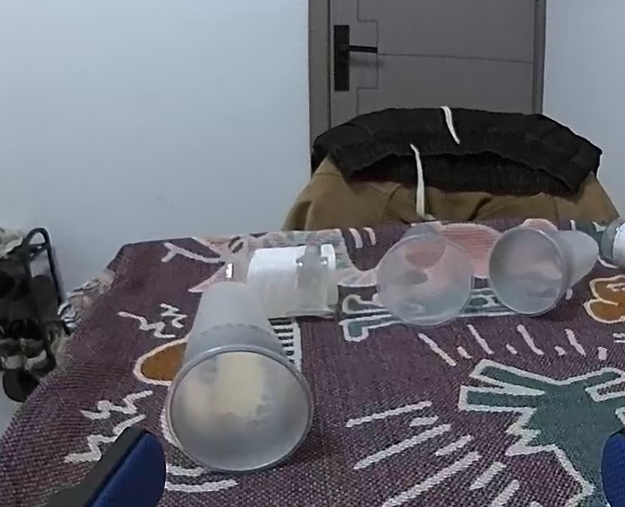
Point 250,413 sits 30.3 centimeters from the camera.
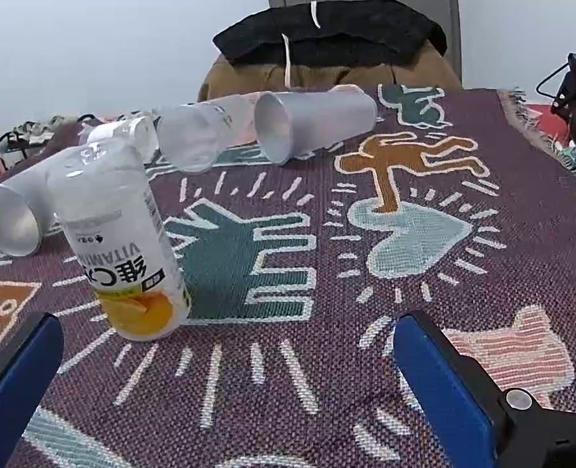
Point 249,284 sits 29.8 centimeters from the camera.
